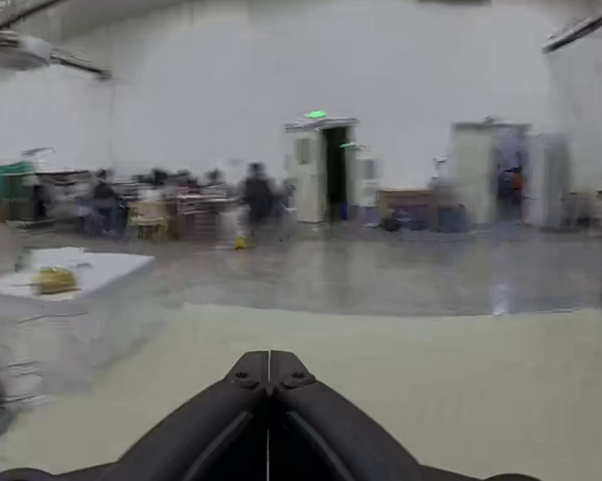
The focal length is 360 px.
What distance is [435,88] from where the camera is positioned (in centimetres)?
667.5

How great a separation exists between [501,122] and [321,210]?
171.15 inches

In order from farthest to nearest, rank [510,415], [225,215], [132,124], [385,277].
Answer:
[132,124] → [225,215] → [385,277] → [510,415]

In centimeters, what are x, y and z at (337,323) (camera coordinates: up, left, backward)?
(-34.0, -15.1, -145.1)

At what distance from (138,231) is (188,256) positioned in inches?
66.32

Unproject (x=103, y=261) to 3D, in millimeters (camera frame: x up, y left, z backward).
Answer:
(-108, 837, -1380)

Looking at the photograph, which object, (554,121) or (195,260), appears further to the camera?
(554,121)

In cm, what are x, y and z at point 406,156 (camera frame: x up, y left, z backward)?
(168.3, -219.2, -704.0)

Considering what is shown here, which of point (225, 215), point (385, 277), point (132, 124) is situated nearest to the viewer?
point (385, 277)

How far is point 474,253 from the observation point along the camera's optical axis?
15.376 feet

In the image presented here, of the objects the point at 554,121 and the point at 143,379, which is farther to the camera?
the point at 554,121

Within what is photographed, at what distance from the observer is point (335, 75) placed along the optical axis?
6.932 meters

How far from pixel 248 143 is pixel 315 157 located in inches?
58.64

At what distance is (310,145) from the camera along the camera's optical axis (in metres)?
7.313

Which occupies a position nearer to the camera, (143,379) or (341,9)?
(143,379)

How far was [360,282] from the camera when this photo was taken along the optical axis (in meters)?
3.635

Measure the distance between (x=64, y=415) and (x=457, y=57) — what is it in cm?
816.7

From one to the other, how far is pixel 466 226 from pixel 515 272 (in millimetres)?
2702

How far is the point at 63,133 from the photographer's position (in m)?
8.106

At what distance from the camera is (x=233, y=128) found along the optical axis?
745.7 centimetres

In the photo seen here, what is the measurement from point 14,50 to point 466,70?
28.528 feet

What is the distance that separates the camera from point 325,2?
21.614 feet

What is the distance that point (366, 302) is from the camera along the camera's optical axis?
10.122 feet
